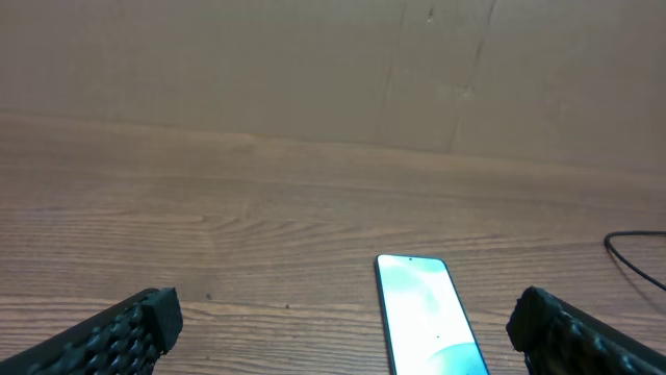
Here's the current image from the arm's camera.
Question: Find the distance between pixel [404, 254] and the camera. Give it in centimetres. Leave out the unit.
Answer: 37.6

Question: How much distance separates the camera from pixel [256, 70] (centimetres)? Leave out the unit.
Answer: 55.1

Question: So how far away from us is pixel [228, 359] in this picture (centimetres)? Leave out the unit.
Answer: 24.8

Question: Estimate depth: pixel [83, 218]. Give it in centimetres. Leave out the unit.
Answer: 35.7

